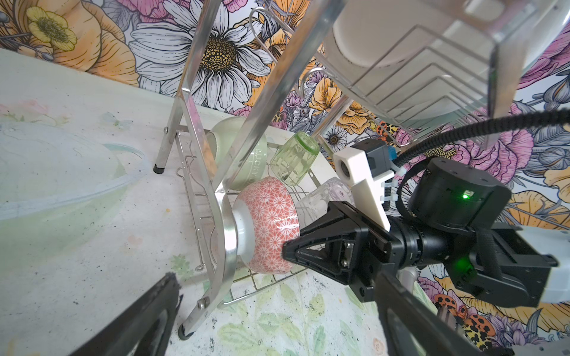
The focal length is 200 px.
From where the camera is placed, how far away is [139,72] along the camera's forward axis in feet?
1.51

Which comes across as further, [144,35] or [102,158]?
[144,35]

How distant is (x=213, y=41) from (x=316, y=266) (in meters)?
0.51

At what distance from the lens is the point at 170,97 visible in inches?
19.55

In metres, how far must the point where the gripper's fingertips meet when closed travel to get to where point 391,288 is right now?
0.05

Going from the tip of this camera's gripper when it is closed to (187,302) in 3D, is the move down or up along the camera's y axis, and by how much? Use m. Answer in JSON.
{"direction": "down", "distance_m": 0.098}

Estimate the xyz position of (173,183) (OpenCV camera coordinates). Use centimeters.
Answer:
(-17.7, 1.9, 34.0)

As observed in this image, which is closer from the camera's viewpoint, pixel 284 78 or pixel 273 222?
pixel 284 78

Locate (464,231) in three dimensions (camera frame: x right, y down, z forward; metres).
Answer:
(0.199, 0.060, 0.213)

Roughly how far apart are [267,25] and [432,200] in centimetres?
52.1

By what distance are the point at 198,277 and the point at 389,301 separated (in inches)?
9.96

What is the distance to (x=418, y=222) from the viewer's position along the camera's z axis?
0.23 metres

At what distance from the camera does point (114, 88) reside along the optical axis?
1.334 ft

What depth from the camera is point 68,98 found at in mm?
330

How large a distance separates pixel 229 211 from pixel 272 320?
0.21 meters

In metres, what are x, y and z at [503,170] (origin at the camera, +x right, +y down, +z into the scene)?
(0.623, -0.003, 0.550)

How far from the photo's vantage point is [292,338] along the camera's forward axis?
289 millimetres

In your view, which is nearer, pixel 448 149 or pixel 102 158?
pixel 102 158

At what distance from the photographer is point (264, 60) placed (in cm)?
57.9

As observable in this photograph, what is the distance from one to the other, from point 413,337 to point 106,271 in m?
0.28

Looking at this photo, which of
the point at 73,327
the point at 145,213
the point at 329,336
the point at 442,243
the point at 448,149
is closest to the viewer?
the point at 73,327

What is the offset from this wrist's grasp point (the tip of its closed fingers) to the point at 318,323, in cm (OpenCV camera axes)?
(6.9, 18.3, 23.5)

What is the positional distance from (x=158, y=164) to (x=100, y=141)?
0.298ft

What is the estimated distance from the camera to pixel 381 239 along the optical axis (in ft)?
0.65

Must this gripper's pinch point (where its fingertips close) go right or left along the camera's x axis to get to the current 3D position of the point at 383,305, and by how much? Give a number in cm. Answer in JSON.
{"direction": "right", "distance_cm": 4.9}

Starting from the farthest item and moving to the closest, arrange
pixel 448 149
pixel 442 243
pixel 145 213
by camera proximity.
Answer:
pixel 448 149 → pixel 145 213 → pixel 442 243

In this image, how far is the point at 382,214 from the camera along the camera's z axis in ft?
0.67
